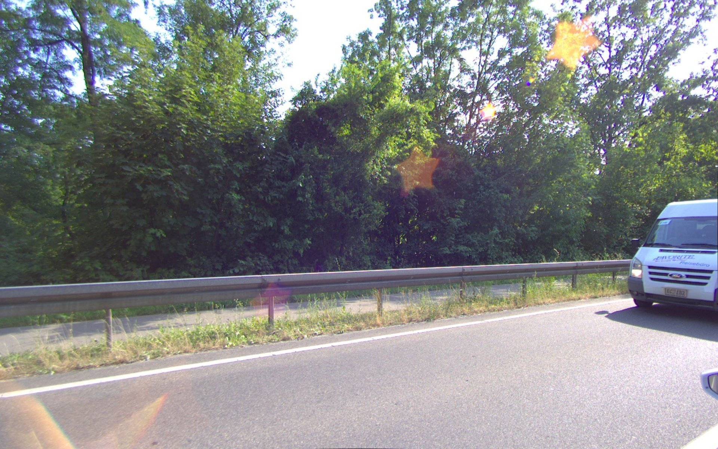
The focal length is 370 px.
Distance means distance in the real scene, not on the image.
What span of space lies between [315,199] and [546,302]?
18.7ft

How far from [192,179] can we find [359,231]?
4604mm

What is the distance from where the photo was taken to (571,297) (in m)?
8.38

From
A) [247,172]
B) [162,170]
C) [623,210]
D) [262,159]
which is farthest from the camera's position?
[623,210]

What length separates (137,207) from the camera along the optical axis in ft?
24.3

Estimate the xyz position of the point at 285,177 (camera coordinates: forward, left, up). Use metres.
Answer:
(10.69, 2.20, 1.40)

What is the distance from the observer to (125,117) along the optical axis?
8598 mm

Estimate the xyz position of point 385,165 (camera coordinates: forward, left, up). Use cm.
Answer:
(968, -62, 157)

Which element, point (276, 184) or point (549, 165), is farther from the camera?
point (549, 165)

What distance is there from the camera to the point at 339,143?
32.4 ft

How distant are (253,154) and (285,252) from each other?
245 centimetres

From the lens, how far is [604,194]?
1725 cm

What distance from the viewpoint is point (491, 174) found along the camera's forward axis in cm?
1380

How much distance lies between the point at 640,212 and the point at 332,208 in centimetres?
2018

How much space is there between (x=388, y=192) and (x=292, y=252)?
5136 millimetres

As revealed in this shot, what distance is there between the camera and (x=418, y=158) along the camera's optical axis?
11755 mm

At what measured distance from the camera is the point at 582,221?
17.0m

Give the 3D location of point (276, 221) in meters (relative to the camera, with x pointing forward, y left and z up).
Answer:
(8.70, 2.01, 0.12)

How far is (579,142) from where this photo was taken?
49.7 feet

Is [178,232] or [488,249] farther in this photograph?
[488,249]

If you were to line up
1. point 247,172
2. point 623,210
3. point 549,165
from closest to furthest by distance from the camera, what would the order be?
point 247,172, point 549,165, point 623,210

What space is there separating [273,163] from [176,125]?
2.16 m
